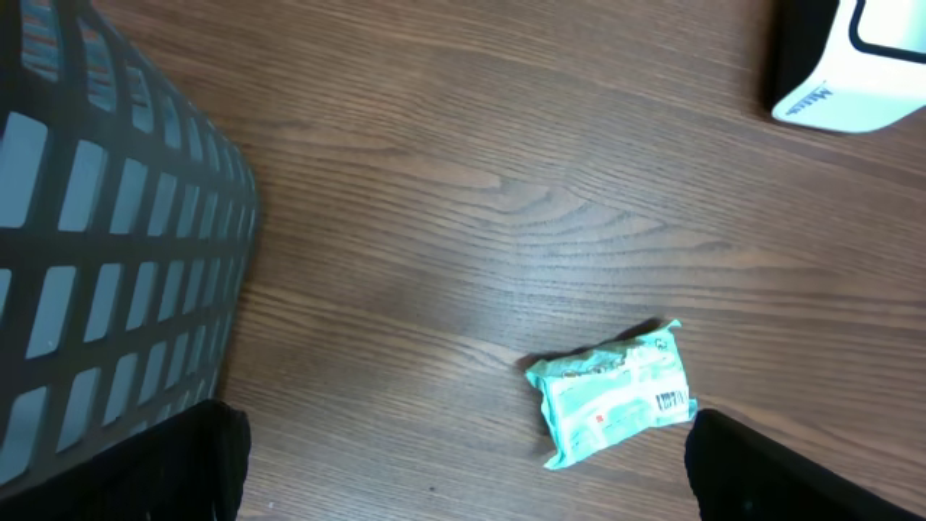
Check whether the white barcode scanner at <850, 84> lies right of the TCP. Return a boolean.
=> true
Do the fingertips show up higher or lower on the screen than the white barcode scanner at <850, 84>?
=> lower
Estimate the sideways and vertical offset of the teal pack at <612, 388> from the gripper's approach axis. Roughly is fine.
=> right by 4 inches / down by 6 inches
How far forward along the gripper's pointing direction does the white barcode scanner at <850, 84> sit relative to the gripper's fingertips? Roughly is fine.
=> about 10 inches
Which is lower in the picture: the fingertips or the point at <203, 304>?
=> the fingertips
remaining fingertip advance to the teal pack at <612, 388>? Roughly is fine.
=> about 7 inches
